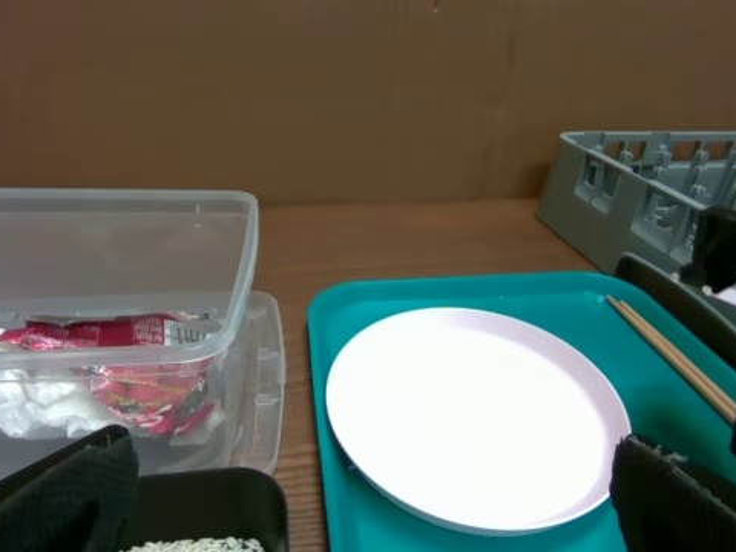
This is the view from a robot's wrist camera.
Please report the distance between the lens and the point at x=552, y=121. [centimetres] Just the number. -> 62.6
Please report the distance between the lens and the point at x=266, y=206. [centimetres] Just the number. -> 60.6
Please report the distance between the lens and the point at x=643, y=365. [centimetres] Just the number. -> 37.6
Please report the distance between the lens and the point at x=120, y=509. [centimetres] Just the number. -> 9.1
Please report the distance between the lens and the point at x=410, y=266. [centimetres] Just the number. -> 49.6
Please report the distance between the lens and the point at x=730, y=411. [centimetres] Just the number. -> 33.0
